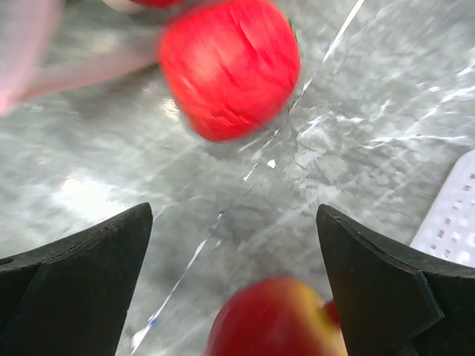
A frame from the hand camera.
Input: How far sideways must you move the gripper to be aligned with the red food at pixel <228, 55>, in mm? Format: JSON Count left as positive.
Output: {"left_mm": 2}
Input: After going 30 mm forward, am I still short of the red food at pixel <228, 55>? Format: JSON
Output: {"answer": true}
